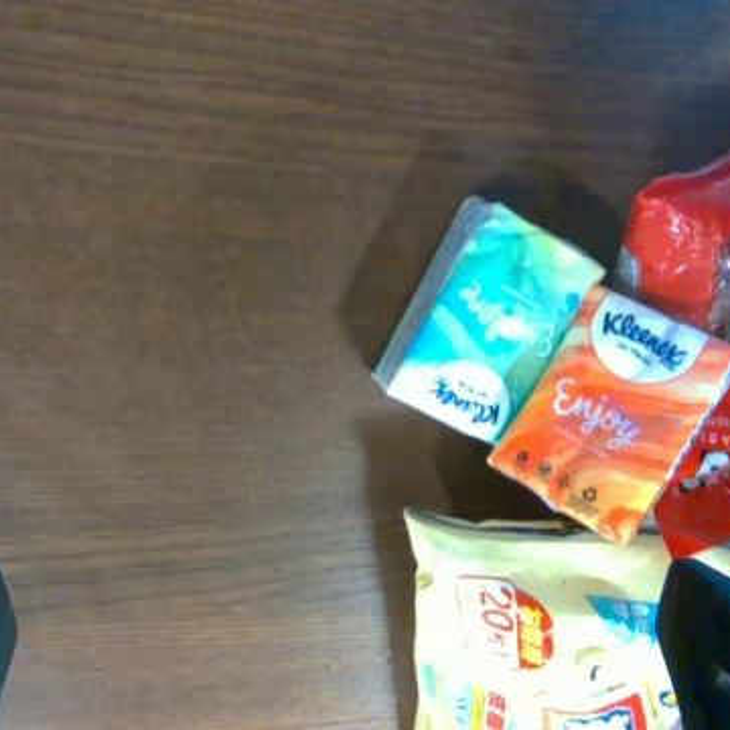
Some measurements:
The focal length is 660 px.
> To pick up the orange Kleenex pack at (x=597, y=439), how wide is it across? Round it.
5 cm
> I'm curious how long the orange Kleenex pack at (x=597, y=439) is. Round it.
Approximately 7 cm.
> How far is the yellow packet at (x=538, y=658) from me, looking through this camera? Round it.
Maybe 24 cm.
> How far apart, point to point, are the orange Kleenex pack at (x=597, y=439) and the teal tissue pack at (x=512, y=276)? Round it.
Roughly 6 cm.
